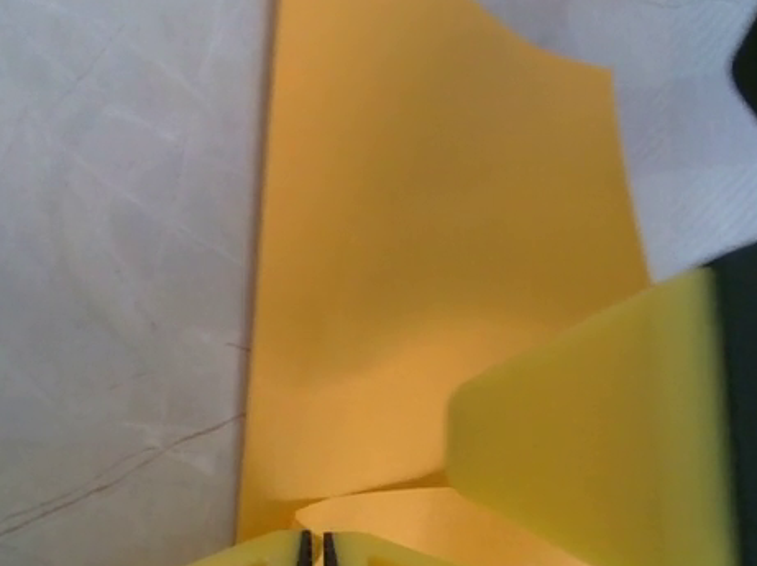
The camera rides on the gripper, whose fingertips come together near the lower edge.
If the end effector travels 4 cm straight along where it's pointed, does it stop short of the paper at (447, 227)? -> yes
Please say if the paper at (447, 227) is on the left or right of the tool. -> right
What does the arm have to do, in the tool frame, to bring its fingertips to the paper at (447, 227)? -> right: 2.6 cm, up: 3.3 cm, forward: 5.4 cm
